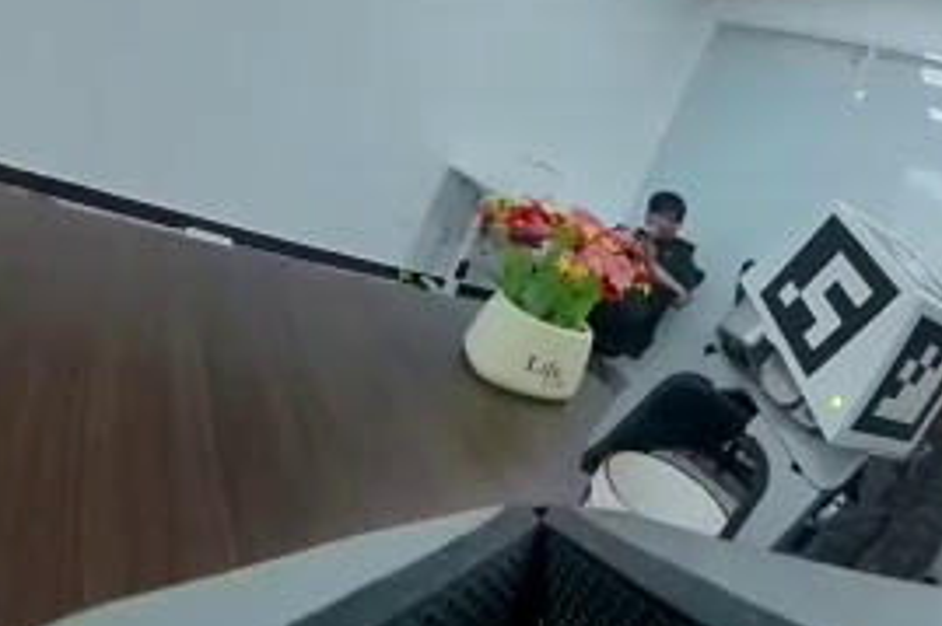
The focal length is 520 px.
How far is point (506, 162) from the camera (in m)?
2.998
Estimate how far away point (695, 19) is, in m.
3.316
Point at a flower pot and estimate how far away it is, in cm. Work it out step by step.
Position in the image: (527, 358)
Edge pixels: (471, 329), (582, 374)
Size in the image = √((582 - 471)² + (374 - 329)²) = 120 px
Physical size ≈ 11.7 cm
Depth = focal length × physical size / size in the image = 520 × 11.7 / 120 = 50.7 cm
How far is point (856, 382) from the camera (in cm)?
17.7
